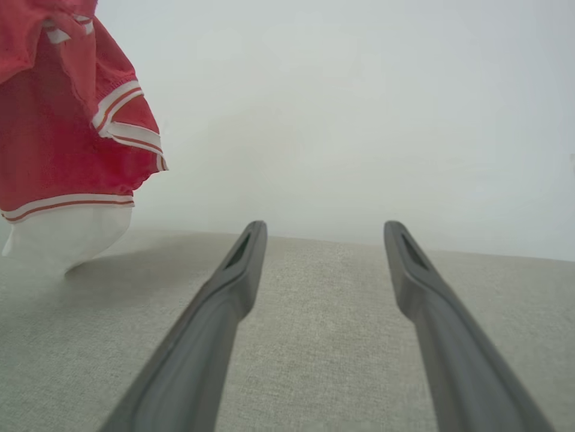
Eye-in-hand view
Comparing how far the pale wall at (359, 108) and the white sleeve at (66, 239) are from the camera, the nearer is the white sleeve.
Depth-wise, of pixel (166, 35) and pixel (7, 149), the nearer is pixel (7, 149).
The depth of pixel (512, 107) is forty-five centimetres.
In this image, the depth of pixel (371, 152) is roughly fifty-five centimetres.
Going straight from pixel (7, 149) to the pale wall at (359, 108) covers forty-eight centimetres.
